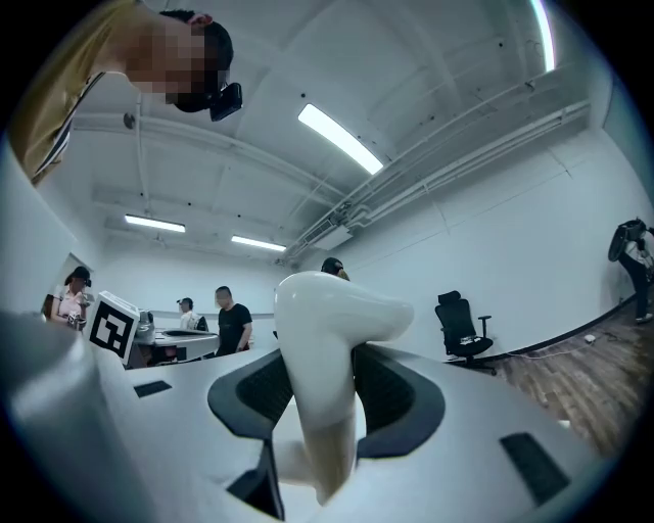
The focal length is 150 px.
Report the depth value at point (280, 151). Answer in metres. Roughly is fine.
2.04
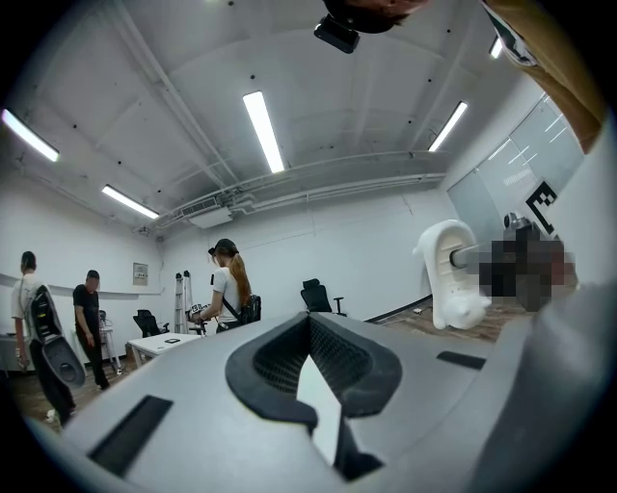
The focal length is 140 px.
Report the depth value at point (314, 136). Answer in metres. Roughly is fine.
2.50
